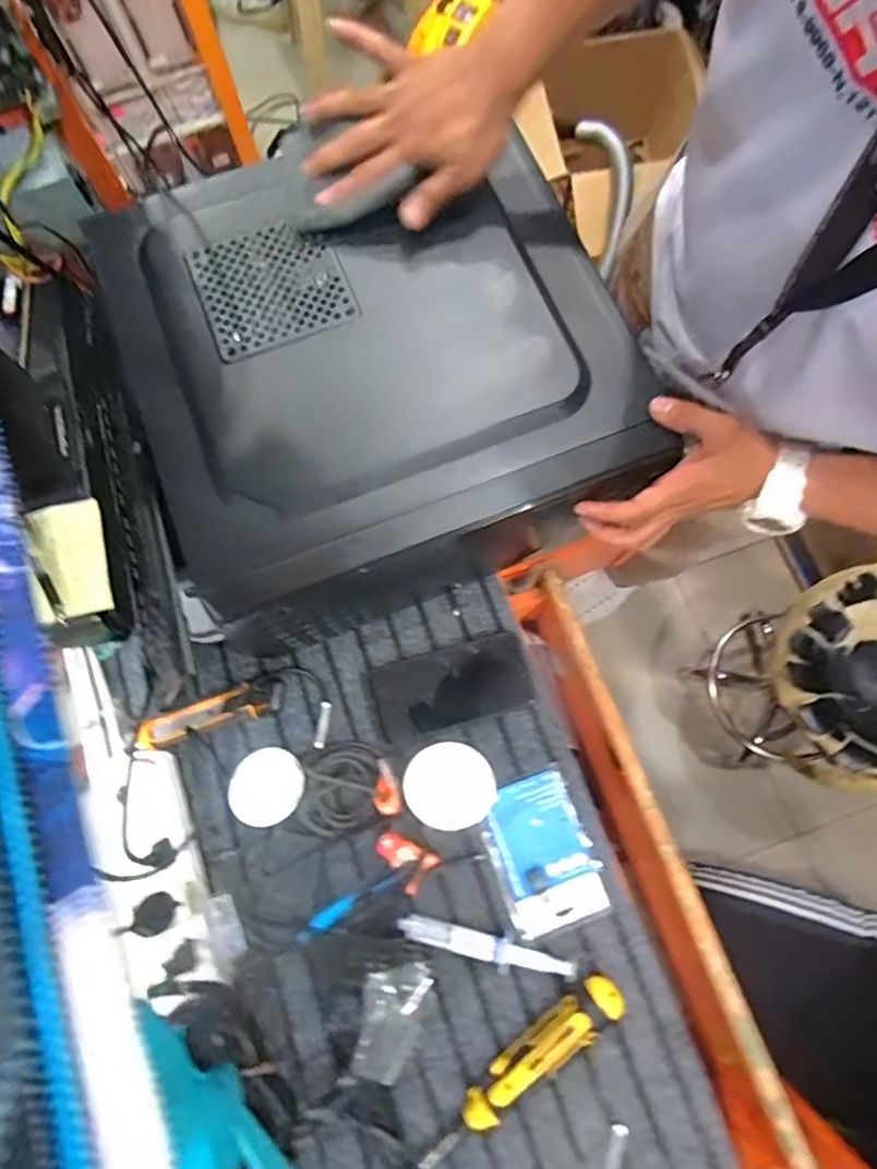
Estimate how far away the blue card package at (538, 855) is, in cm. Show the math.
Opposite edges: (514, 782), (568, 927)
Real span parallel to the image plane ≈ 14.5 cm
Apparent span = √((568 - 514)² + (927 - 782)²) = 155 px
Focal length ≈ 620 px
Distance from the camera = focal length · real span / apparent span = 620 · 14.5 / 155 = 58.0 cm
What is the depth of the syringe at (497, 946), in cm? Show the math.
Opposite edges: (397, 922), (577, 974)
Real span parallel to the image plane ≈ 16.9 cm
Apparent span = √((577 - 397)² + (974 - 922)²) = 187 px
Distance from the camera = focal length · real span / apparent span = 620 · 16.9 / 187 = 56.0 cm
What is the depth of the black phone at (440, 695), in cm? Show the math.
Opposite edges: (373, 708), (528, 664)
Real span parallel to the image plane ≈ 16.3 cm
Apparent span = √((528 - 373)² + (708 - 664)²) = 161 px
Distance from the camera = focal length · real span / apparent span = 620 · 16.3 / 161 = 62.8 cm
